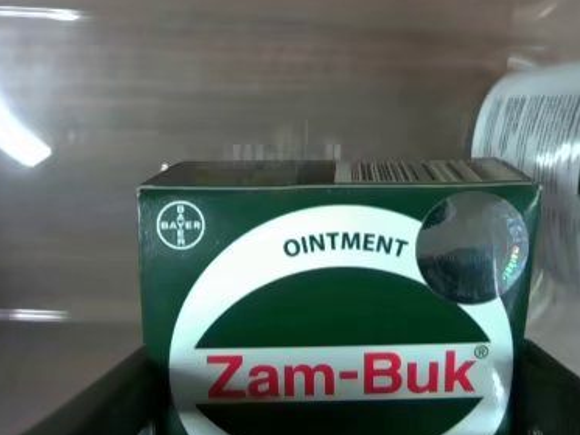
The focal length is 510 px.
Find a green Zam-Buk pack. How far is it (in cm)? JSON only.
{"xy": [335, 271], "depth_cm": 7.8}
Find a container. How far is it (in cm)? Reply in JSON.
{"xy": [111, 36], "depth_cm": 17.6}
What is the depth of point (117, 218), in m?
0.185
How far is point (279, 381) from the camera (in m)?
0.080
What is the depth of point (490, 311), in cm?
8.1
